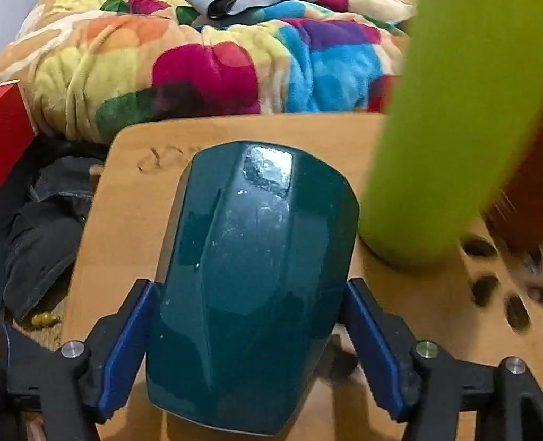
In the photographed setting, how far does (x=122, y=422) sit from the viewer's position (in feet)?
0.361

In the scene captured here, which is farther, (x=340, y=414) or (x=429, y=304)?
(x=429, y=304)

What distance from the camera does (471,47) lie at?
7.3 centimetres

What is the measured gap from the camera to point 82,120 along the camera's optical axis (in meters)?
0.351

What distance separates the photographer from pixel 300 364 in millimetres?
91

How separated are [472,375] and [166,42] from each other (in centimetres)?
42.7

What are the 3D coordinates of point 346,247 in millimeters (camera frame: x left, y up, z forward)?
(-25, -9, 107)

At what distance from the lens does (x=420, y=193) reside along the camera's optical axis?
12.2cm

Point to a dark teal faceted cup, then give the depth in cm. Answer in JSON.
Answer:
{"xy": [255, 283], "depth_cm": 8.8}

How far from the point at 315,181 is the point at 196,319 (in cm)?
5.3

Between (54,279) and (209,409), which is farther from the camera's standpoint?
(54,279)

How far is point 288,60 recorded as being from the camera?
0.374m

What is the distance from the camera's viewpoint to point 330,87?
38.7cm

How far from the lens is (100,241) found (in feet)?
0.548

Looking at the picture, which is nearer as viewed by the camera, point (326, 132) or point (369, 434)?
point (369, 434)

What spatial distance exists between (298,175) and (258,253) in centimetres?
2.6

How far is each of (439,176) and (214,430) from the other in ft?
0.439

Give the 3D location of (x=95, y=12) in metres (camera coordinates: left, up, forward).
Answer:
(0.315, 0.374, 0.437)
